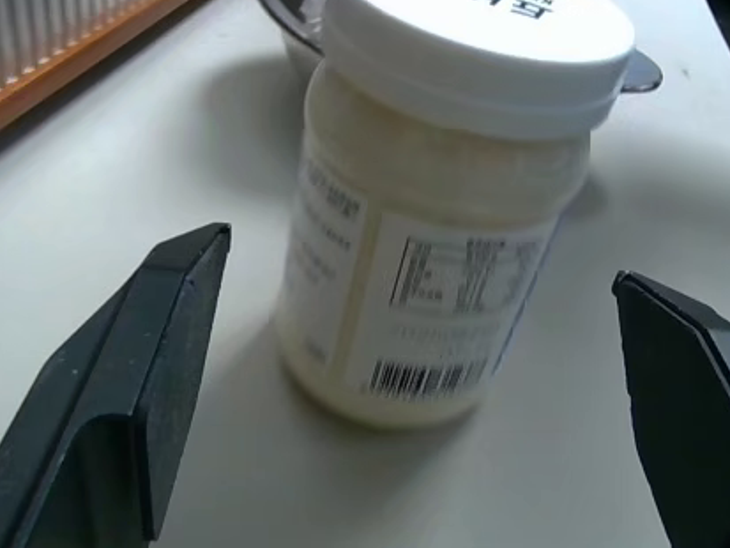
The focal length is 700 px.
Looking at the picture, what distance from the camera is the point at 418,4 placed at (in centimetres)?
12.7

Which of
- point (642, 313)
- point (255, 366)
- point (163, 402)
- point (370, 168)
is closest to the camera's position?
point (163, 402)

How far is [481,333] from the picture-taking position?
0.16 meters

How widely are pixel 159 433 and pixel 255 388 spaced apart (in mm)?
108

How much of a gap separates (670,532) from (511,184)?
0.07 meters

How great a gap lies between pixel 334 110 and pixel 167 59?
0.660 feet

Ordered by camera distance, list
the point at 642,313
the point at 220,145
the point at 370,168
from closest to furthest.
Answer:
the point at 642,313 < the point at 370,168 < the point at 220,145

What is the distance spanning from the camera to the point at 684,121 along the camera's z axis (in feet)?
1.16

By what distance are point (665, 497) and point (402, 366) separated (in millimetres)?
77

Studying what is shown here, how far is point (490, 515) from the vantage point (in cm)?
16.8

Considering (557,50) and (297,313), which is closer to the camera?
(557,50)

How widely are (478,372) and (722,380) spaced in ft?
0.30

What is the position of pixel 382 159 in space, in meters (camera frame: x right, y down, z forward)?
(0.003, -0.022, 0.134)

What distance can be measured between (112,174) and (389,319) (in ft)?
0.45

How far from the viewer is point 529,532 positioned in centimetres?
16.6

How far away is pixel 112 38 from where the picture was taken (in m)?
0.28

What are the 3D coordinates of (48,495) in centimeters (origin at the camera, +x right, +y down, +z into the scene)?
(-2.8, 1.9, 6.3)

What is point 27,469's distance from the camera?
65 millimetres

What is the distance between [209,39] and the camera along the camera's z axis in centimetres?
33.0

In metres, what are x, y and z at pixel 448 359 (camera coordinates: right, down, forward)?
(0.019, 0.019, 0.162)

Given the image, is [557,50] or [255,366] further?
[255,366]

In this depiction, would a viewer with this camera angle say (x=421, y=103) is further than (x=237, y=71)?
No

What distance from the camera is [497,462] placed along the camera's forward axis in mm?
179
